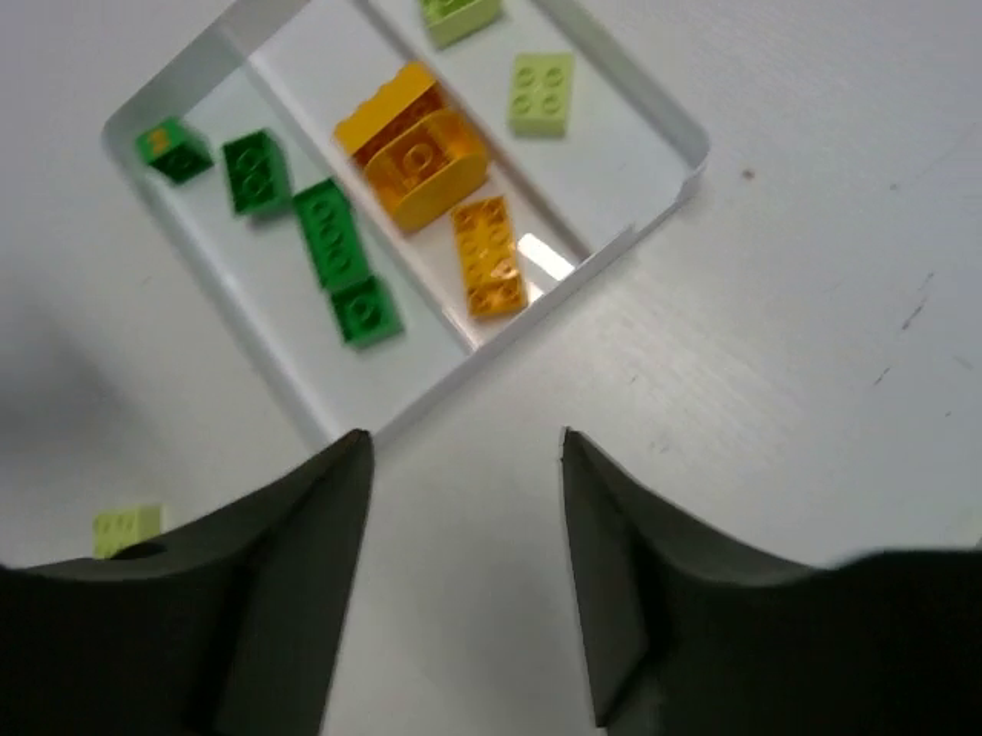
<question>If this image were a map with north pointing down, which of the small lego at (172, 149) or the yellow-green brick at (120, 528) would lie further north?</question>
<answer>the yellow-green brick</answer>
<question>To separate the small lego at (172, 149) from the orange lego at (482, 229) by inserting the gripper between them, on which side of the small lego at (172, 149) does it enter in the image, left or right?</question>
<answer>right</answer>
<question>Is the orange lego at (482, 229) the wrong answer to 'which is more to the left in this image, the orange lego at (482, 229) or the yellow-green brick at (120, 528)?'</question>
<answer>yes</answer>
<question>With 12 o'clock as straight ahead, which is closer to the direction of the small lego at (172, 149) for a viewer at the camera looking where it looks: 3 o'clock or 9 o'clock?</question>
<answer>9 o'clock</answer>
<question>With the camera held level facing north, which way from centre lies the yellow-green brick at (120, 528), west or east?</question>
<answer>west</answer>
